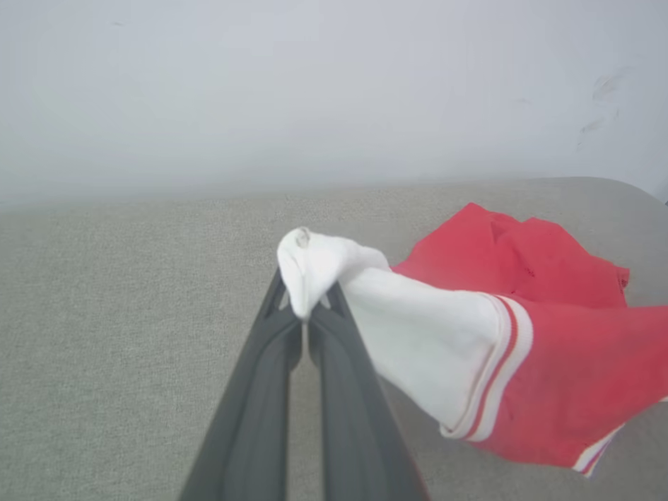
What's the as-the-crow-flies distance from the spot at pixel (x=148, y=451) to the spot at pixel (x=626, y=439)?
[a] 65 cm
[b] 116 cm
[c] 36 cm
c
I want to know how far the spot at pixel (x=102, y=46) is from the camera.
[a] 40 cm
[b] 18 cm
a
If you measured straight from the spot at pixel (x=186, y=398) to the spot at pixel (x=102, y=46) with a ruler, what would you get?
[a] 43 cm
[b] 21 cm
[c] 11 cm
a
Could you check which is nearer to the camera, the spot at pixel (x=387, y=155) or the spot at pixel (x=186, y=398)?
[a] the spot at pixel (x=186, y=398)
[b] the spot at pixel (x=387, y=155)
a
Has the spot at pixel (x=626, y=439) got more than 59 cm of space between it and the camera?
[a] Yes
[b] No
b
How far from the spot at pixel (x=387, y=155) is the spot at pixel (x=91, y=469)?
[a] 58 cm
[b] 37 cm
a
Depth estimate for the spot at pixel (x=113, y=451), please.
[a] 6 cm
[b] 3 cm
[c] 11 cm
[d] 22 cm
d
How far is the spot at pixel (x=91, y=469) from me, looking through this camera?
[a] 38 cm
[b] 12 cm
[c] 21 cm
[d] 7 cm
c
